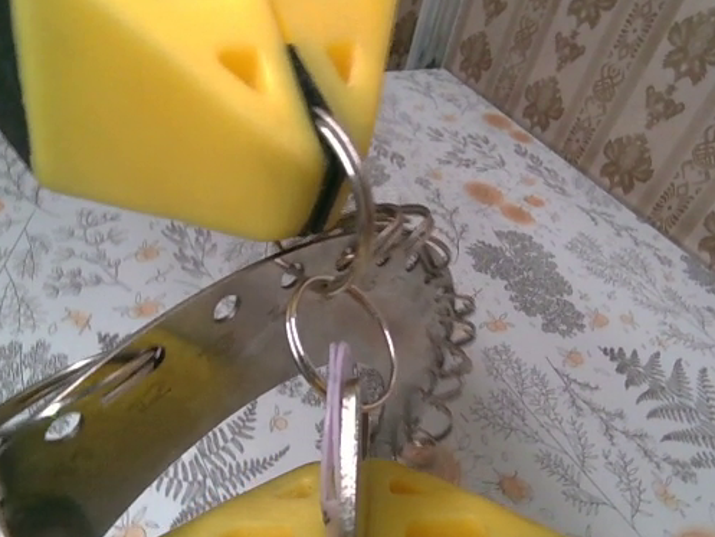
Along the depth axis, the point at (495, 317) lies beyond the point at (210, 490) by 15 cm.
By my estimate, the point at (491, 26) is 78 cm from the camera.
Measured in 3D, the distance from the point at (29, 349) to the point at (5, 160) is 22 cm.
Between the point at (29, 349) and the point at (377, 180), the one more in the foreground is the point at (29, 349).
